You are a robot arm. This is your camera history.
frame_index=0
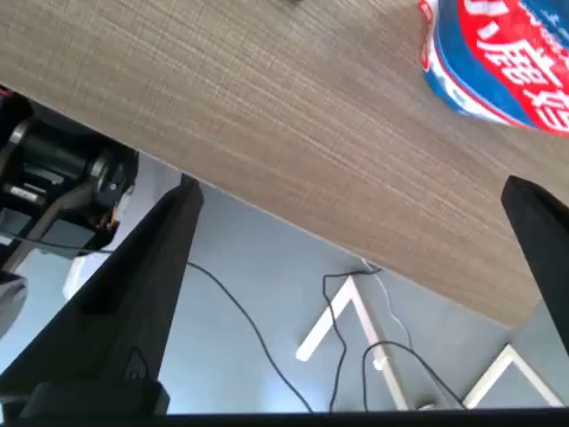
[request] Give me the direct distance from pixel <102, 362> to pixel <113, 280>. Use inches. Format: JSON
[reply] {"estimate_in": 0.9}
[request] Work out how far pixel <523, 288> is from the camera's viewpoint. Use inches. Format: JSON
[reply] {"estimate_in": 13.1}
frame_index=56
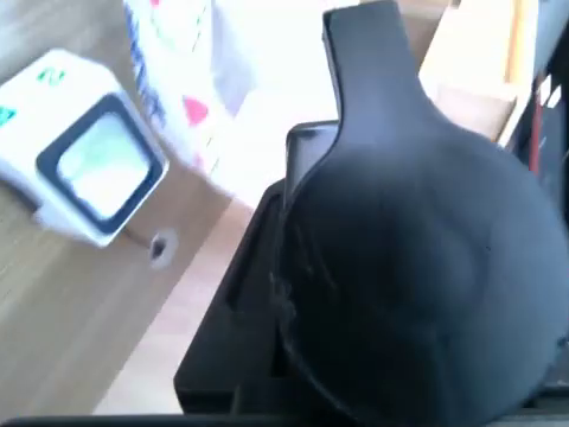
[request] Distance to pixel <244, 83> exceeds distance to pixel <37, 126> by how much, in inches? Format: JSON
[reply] {"estimate_in": 9.9}
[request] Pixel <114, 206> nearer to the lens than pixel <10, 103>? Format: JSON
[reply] {"estimate": false}
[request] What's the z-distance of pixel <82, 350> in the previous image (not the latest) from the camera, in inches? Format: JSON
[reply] {"estimate_in": 2.9}
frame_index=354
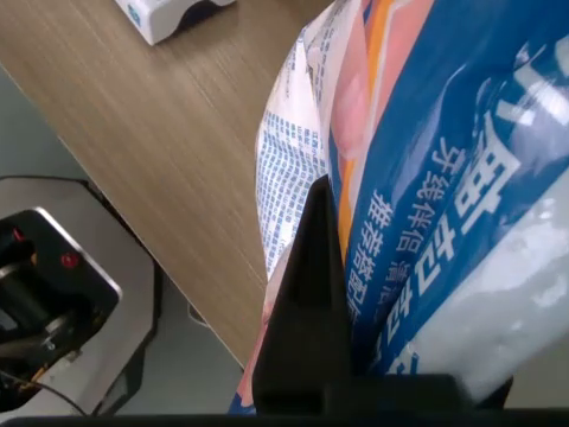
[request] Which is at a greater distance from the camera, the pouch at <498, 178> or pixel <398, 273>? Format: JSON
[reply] {"estimate": "pixel <398, 273>"}
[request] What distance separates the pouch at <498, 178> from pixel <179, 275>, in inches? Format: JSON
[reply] {"estimate_in": 13.6}
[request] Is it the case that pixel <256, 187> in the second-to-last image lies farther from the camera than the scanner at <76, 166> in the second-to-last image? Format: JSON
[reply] {"estimate": true}
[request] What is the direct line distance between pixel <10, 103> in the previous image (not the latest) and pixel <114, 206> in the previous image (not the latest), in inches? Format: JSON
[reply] {"estimate_in": 3.7}
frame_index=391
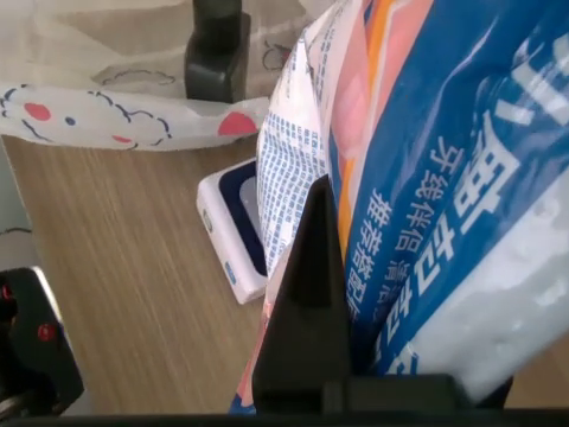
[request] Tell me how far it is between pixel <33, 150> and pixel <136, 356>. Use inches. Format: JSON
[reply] {"estimate_in": 7.0}
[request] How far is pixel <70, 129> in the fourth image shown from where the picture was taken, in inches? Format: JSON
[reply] {"estimate_in": 10.9}
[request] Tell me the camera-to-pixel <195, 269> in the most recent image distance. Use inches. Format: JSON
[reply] {"estimate_in": 12.0}
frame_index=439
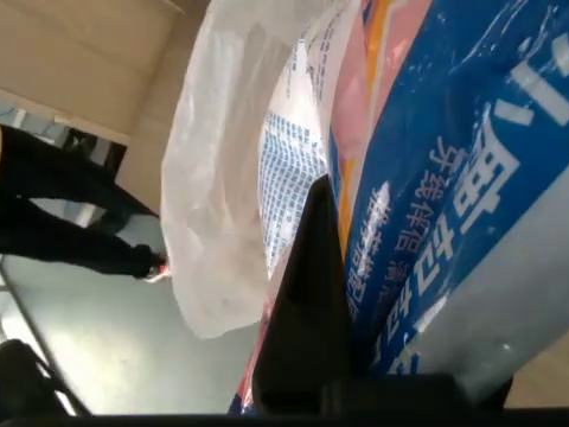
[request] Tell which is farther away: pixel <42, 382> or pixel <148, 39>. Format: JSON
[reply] {"estimate": "pixel <148, 39>"}
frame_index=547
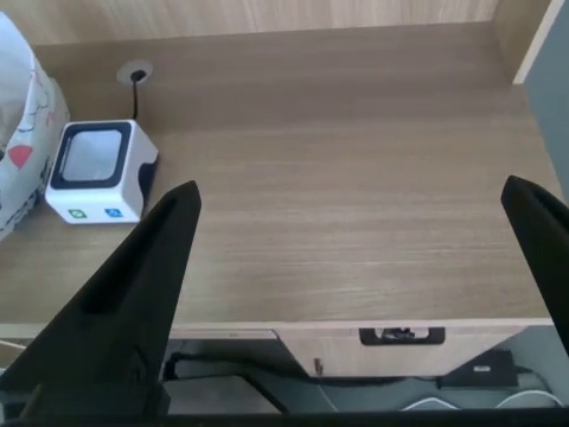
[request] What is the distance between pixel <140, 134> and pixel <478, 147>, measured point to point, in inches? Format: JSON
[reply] {"estimate_in": 16.4}
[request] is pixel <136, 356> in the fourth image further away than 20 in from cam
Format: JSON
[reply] {"estimate": false}
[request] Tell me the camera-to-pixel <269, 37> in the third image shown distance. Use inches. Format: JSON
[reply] {"estimate_in": 16.6}
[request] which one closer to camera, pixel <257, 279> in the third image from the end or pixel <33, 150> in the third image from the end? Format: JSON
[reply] {"estimate": "pixel <257, 279> in the third image from the end"}
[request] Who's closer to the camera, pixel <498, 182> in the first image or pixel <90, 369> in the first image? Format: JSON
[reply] {"estimate": "pixel <90, 369> in the first image"}
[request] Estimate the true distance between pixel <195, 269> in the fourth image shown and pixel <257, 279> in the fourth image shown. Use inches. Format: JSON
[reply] {"estimate_in": 2.4}
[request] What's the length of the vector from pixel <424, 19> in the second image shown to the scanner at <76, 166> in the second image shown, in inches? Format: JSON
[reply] {"estimate_in": 26.8}
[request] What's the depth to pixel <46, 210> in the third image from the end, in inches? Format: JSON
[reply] {"estimate_in": 11.8}
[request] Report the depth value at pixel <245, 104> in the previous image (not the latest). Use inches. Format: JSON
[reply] {"estimate_in": 14.0}
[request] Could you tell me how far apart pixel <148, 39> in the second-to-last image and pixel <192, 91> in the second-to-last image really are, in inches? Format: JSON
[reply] {"estimate_in": 17.4}
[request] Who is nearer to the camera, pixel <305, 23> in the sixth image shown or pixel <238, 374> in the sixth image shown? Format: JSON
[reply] {"estimate": "pixel <305, 23> in the sixth image shown"}
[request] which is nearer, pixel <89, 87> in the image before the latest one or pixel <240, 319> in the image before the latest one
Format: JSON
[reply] {"estimate": "pixel <240, 319> in the image before the latest one"}
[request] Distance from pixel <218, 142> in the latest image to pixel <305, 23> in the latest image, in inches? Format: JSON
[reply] {"estimate_in": 9.9}
